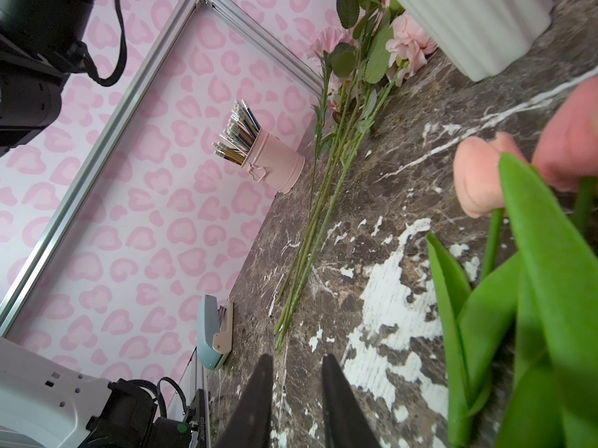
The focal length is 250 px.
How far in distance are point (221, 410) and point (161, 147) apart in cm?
55.5

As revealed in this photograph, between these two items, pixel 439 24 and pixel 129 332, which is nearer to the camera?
pixel 439 24

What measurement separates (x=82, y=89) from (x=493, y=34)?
0.752 m

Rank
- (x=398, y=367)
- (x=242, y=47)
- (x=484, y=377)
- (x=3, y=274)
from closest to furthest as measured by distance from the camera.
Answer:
(x=484, y=377) < (x=398, y=367) < (x=3, y=274) < (x=242, y=47)

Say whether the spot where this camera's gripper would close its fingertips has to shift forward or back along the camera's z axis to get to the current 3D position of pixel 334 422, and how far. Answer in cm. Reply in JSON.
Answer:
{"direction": "back", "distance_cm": 3.1}

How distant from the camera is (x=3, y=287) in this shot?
1.714 feet

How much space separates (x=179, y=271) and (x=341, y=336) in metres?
0.558

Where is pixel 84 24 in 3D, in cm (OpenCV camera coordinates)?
(-17.3, -15.0, 19.8)

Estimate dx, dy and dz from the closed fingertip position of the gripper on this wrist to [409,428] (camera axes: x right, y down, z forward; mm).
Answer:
(62, 54, 43)

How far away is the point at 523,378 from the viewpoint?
9.5 centimetres

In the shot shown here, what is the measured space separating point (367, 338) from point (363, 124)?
9.75 inches

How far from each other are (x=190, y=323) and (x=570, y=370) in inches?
28.57

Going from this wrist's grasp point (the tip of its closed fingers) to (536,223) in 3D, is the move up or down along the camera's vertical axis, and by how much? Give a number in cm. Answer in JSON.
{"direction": "up", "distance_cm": 5.1}

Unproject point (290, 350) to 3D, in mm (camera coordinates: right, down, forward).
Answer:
(-10, 129, 272)

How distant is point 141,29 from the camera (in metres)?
0.594

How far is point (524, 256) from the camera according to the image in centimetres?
8.7

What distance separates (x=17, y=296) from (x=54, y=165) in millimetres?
267

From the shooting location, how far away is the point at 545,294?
82 millimetres

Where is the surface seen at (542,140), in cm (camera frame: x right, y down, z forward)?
(10.6, -3.4, 11.2)

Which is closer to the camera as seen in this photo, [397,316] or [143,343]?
[397,316]

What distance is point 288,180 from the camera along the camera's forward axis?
0.541 meters

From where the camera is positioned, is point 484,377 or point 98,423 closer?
point 484,377

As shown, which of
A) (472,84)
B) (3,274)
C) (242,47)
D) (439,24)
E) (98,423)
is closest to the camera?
(439,24)

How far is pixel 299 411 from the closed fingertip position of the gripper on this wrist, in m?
0.161

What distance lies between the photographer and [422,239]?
0.614ft

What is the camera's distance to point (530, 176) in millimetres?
89

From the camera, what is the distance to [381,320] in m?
0.187
